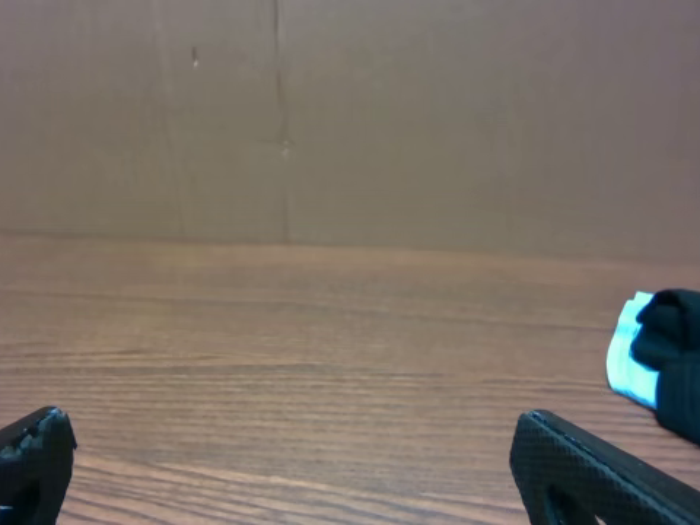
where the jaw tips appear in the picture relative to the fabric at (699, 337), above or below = below
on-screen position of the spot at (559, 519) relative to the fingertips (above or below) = below
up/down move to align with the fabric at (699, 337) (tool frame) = 14.5 centimetres down
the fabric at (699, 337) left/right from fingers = 33.1 centimetres right
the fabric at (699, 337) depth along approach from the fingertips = 25.3 centimetres
